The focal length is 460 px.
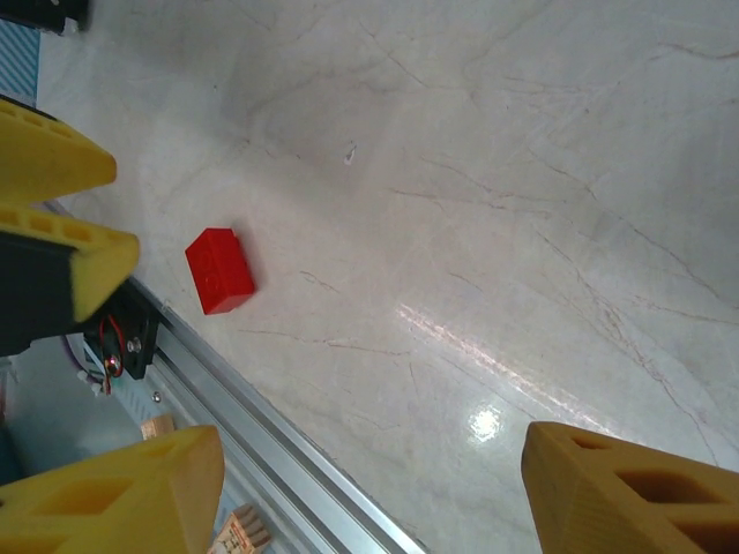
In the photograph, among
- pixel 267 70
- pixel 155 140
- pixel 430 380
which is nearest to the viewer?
pixel 430 380

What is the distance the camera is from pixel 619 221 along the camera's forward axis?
16.1cm

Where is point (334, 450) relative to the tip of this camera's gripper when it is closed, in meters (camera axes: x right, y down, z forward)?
(-0.019, 0.064, 0.167)

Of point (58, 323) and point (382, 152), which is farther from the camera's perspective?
point (382, 152)

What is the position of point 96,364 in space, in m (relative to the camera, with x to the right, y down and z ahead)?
(-0.267, 0.086, 0.449)

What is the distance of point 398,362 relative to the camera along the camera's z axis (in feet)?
0.745

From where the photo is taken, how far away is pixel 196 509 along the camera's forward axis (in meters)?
0.081

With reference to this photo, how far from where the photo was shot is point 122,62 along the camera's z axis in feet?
1.303

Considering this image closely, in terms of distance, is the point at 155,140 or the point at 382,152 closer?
the point at 382,152

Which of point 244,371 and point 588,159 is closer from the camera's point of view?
point 588,159

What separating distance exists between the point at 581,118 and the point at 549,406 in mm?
112

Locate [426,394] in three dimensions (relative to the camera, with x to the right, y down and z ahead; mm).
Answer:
(30, 56, 218)

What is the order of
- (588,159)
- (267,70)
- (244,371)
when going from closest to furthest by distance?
(588,159) → (267,70) → (244,371)

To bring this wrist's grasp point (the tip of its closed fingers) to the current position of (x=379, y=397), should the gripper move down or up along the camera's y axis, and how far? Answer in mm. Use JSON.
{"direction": "down", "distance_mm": 27}

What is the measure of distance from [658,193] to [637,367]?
61 mm

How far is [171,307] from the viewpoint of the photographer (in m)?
0.368

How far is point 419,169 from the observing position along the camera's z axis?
0.213 metres

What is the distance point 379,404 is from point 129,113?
33.7cm

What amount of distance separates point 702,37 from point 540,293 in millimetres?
98

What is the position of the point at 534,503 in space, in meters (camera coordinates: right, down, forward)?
(0.034, 0.045, 0.090)

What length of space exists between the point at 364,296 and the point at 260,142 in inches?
4.87

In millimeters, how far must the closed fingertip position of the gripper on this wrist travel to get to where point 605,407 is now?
117

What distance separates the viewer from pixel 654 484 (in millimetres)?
71

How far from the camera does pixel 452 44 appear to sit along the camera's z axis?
0.651 feet

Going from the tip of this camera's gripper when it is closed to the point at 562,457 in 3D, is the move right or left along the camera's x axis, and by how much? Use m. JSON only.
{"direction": "right", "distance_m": 0.032}

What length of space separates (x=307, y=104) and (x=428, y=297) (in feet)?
0.431

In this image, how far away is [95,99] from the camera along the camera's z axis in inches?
17.20
